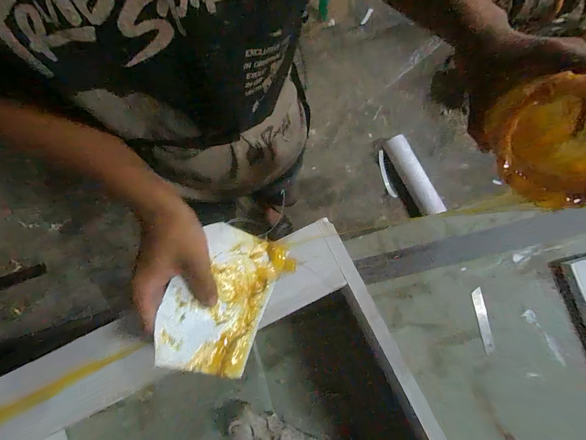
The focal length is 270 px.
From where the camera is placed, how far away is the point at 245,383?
1.403 ft

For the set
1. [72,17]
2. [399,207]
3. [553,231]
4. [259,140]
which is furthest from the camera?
[399,207]

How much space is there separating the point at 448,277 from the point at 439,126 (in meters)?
1.233

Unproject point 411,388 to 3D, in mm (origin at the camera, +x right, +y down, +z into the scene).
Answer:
(139, 196, 311)

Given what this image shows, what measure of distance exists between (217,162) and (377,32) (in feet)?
4.877

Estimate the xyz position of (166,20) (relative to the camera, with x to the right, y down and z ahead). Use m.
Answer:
(-0.088, -0.139, 0.186)

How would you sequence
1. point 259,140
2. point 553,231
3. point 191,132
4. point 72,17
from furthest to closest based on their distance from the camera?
point 553,231, point 259,140, point 191,132, point 72,17

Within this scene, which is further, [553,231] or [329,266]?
[553,231]

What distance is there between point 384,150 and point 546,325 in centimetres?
104.7

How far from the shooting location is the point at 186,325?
27.9 centimetres

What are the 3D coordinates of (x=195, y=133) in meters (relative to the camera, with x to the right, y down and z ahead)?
(-0.121, -0.107, 0.329)

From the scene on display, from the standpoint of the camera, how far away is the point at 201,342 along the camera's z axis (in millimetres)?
285

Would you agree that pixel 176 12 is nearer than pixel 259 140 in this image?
Yes

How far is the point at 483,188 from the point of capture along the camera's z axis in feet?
4.108

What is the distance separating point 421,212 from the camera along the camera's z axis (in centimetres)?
123.4

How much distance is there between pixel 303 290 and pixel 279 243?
2.63 inches

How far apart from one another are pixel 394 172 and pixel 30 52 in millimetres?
1326

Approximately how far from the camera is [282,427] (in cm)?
40.5

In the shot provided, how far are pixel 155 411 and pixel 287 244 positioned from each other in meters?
0.367

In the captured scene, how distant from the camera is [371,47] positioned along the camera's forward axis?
4.652ft

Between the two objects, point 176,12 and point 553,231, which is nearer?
point 176,12

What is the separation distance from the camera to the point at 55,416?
1.074 ft

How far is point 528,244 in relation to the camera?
446 mm
